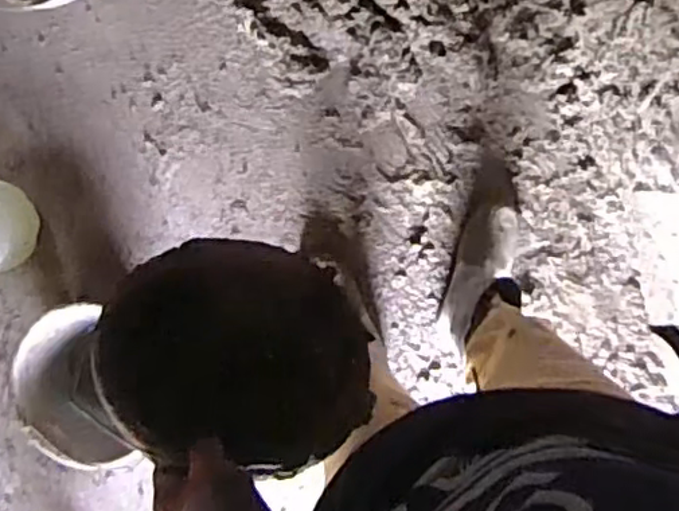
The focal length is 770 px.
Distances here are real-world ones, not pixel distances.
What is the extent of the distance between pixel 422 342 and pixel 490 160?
1.128 feet

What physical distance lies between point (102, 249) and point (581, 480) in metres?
1.124

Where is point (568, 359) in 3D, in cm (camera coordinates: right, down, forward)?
(23.9, 10.9, 81.3)

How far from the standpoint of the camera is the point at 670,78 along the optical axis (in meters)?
1.016

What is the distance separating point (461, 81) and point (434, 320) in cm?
42.1

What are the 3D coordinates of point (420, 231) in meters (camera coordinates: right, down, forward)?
(0.142, -0.042, 1.366)

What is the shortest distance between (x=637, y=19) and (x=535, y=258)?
466 millimetres

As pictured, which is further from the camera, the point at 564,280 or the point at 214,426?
the point at 564,280

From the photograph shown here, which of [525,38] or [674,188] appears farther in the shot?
[525,38]

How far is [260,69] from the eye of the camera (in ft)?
4.370

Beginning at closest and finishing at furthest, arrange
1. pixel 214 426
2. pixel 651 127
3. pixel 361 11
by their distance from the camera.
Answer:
pixel 214 426 → pixel 651 127 → pixel 361 11

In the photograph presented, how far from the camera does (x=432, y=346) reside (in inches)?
54.49

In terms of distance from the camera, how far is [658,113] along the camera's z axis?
1080 mm

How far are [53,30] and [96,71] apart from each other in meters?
0.100

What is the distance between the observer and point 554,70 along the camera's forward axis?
133.1cm

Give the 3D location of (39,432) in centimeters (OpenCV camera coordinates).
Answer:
(-47.4, 27.9, 121.0)

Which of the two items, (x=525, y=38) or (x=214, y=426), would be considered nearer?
(x=214, y=426)

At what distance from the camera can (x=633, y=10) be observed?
1.055m

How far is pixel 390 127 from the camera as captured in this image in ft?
4.388

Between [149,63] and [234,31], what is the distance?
160 mm

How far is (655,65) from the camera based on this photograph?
105.0 cm

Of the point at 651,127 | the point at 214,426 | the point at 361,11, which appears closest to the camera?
the point at 214,426

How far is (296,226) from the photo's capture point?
4.522ft
